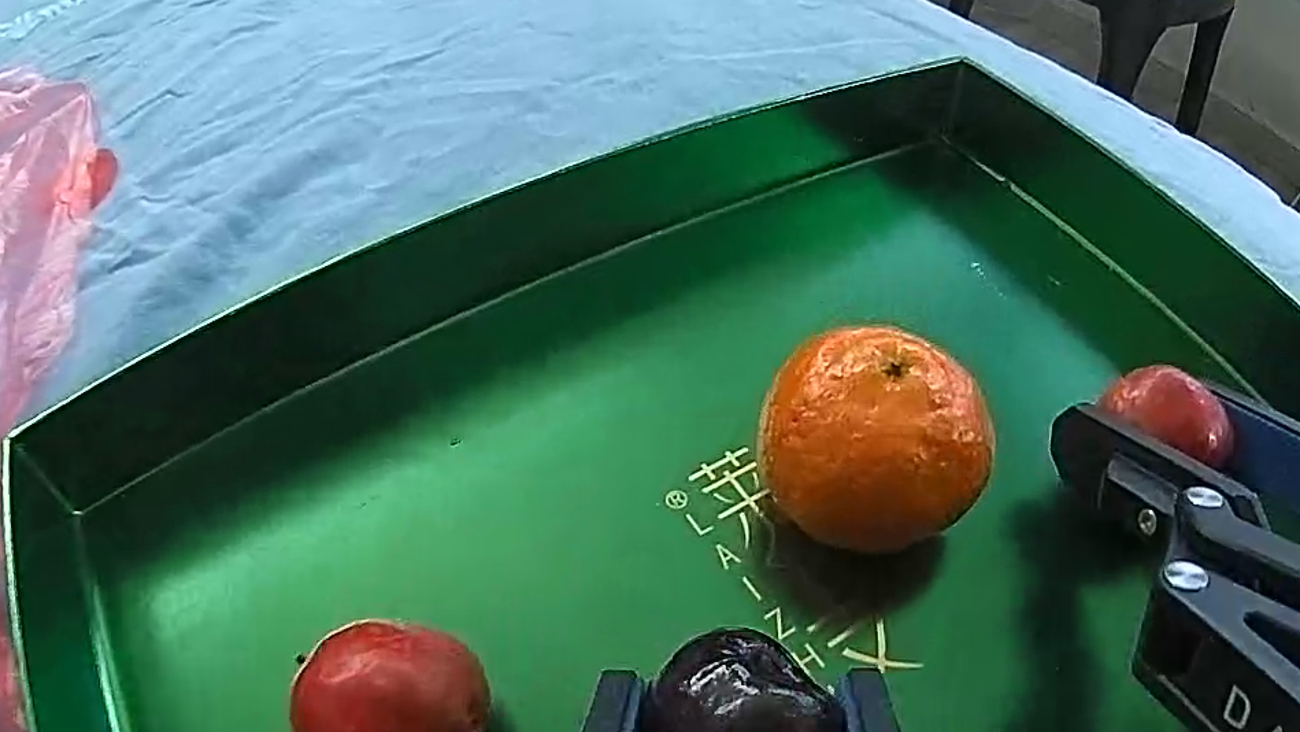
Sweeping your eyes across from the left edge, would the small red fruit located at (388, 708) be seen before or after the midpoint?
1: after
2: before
2
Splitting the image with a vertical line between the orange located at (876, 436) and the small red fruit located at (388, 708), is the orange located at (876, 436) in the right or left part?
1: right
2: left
1
